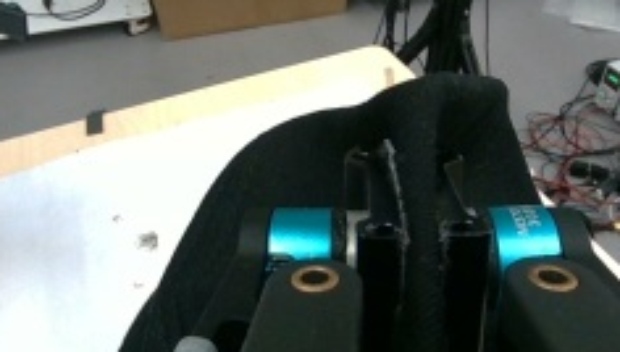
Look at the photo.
Prompt: which one is more distant the spot at pixel (319,88) or the spot at pixel (6,235)
Answer in JSON.
Response: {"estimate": "spot at pixel (319,88)"}

Prompt: which one is more distant the spot at pixel (468,6) or the spot at pixel (487,56)
Answer in JSON.
Response: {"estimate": "spot at pixel (487,56)"}

Prompt: depth of the spot at pixel (203,74)
I need it in meters. No need to be exact. Answer in JSON.
Response: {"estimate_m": 2.0}

Prompt: dist the spot at pixel (203,74) to the spot at pixel (468,6)? I need it in meters. No need to be exact. Answer in JSON.
Response: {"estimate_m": 0.9}

